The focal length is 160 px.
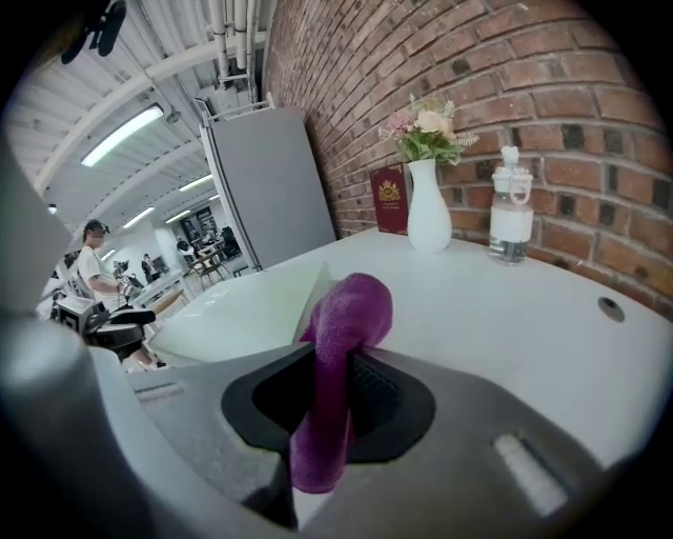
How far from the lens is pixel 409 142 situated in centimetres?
24.7

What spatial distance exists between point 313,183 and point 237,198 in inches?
16.81

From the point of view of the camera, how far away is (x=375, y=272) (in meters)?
0.337

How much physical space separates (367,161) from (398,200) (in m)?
0.239

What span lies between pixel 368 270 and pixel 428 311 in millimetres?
174

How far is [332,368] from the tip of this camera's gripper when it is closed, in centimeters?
2.4

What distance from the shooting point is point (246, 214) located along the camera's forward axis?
760 mm

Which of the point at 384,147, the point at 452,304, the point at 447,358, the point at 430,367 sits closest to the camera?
the point at 430,367

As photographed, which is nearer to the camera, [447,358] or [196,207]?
[447,358]

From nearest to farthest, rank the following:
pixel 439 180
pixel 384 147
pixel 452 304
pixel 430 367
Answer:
pixel 430 367
pixel 452 304
pixel 439 180
pixel 384 147

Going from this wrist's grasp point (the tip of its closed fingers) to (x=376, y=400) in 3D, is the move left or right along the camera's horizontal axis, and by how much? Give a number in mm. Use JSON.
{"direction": "right", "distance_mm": 30}

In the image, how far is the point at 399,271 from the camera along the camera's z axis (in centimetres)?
31.5

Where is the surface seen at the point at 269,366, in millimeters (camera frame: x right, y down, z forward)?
(-30, 49, 66)

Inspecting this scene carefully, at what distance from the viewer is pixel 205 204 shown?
3287 millimetres

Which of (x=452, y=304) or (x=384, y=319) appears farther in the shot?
(x=452, y=304)

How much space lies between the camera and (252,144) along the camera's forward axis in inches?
26.12

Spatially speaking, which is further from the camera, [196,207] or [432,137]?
[196,207]

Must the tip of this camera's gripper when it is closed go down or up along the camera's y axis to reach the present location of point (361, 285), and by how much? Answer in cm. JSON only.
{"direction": "up", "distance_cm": 3.7}

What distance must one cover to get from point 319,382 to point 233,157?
976mm

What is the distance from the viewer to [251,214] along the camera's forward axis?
0.771 metres

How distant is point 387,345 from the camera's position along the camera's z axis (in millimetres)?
172

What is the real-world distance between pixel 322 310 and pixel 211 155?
96.8cm

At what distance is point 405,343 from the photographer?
0.167 meters

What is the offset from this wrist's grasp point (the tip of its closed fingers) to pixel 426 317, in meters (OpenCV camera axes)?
(0.134, 0.018, 0.084)

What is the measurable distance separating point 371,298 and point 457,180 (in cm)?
40.5

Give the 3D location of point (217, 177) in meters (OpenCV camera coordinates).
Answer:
(-0.579, -0.441, 0.640)

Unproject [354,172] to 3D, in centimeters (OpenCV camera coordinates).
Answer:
(10.4, -41.8, 65.4)
